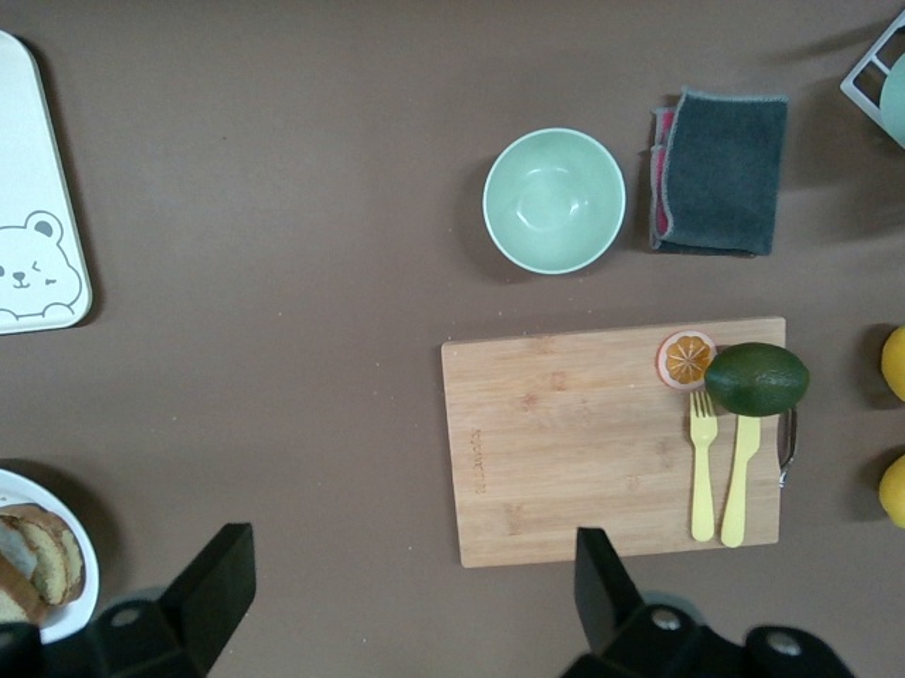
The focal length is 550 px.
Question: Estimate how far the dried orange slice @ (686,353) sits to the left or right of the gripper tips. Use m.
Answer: To be in line with the dried orange slice @ (686,353), the fingertips should slide 0.232 metres to the right.

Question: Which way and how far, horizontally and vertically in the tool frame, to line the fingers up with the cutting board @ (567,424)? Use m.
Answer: The alignment correction needed for the cutting board @ (567,424) in the gripper's frame is 0.123 metres to the right and 0.065 metres down.

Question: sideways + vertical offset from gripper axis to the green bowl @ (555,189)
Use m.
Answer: Aligning the claw with the green bowl @ (555,189) in gripper coordinates takes 0.103 metres to the right and 0.157 metres up.

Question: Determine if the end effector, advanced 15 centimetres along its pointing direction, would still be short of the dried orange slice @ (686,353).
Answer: yep

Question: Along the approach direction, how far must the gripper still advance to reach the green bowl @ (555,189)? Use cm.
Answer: Depth-wise, along the approach, the green bowl @ (555,189) lies in front of the fingers by 35.0 centimetres.

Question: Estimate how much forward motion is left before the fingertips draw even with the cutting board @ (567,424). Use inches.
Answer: Ignoring sideways offset, the cutting board @ (567,424) is ahead of the fingertips along the gripper's axis by 14.4 inches.

